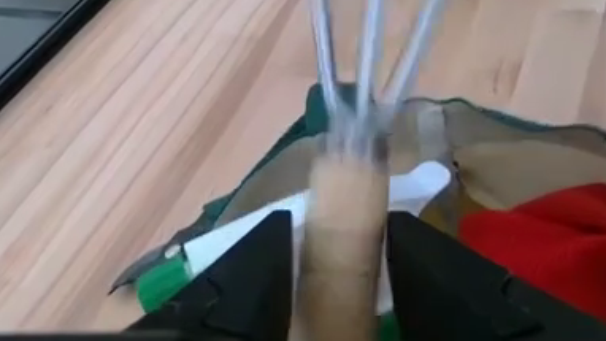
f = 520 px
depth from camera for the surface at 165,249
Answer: 34.0 cm
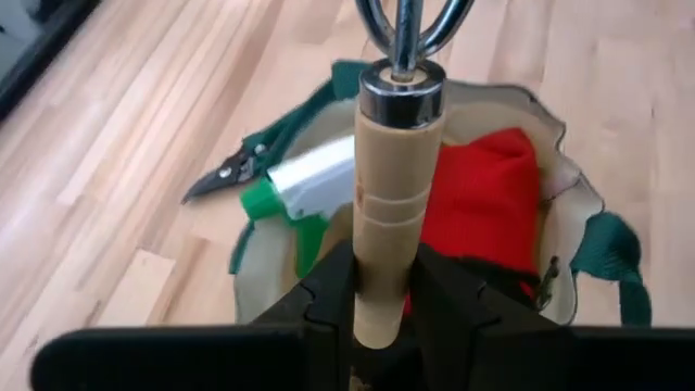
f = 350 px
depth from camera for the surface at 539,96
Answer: 33.6 cm
